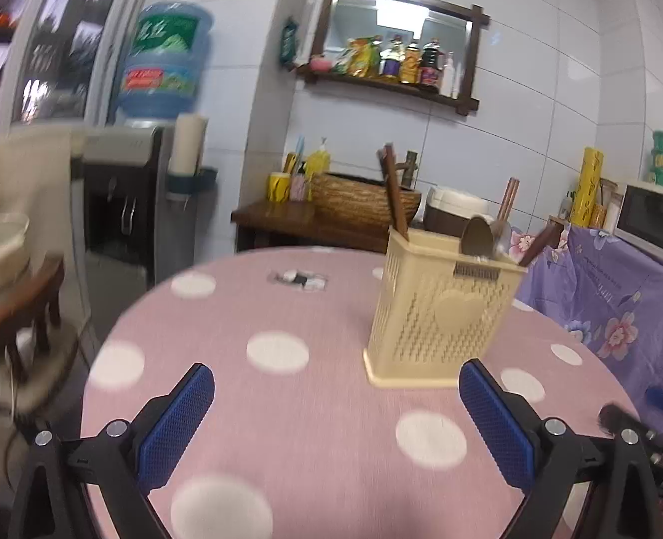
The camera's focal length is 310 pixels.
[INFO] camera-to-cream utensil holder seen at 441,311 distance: 0.275 m
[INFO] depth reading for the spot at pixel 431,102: 1.115 m
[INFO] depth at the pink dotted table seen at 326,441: 0.229 m
